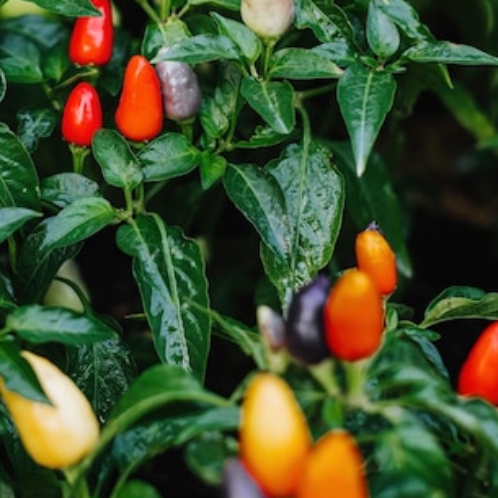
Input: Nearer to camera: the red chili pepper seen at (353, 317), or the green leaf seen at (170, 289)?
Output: The red chili pepper
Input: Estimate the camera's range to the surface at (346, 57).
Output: About 24 in
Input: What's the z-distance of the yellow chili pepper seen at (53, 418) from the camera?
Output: About 20 in
